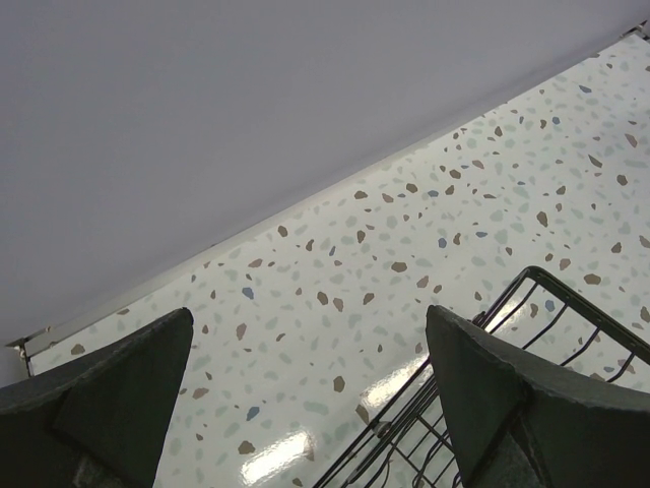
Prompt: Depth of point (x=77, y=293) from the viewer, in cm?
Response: About 53.4 centimeters.

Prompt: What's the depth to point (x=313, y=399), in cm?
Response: Depth: 48.0 centimeters.

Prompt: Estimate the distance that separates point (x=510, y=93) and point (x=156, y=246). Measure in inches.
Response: 23.9 inches

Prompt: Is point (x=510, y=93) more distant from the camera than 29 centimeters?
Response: yes

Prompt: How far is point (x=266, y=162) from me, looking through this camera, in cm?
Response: Point (x=266, y=162) sits about 51.5 centimeters away.

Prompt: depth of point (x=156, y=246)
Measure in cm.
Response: Close to 54.0 centimeters.

